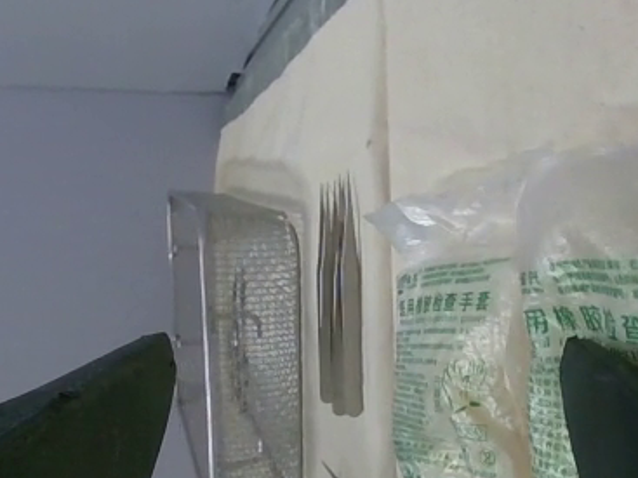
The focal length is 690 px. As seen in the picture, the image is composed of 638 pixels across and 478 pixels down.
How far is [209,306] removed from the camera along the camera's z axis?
1.528ft

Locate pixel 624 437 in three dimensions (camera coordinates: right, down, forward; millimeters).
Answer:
(49, 32, 104)

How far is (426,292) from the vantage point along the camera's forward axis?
0.745 ft

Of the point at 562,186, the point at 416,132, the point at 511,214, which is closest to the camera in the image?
the point at 562,186

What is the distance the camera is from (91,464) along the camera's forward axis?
112 mm

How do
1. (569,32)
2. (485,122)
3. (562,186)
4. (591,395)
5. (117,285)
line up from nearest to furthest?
(591,395) < (562,186) < (569,32) < (485,122) < (117,285)

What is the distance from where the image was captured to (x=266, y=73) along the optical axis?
582mm

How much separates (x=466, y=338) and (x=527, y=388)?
38mm

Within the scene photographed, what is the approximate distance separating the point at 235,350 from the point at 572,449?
14.14 inches

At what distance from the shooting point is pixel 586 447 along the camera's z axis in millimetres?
124

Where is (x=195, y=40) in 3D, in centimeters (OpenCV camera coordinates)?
(-11.6, -18.9, 67.7)

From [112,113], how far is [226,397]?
19.39 inches

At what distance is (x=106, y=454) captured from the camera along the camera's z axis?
0.387 feet

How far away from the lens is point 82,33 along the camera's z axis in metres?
0.642

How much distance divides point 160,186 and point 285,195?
0.400 m

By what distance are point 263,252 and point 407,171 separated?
0.209 meters

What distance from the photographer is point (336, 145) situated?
15.15 inches

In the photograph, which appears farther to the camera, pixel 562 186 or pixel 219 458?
pixel 219 458

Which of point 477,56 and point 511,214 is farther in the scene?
point 477,56

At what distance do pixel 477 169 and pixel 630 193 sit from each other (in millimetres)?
108

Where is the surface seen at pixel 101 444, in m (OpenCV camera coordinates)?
(-0.036, 0.034, 0.116)

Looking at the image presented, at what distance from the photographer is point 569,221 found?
0.136 metres

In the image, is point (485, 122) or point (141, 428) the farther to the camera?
point (485, 122)
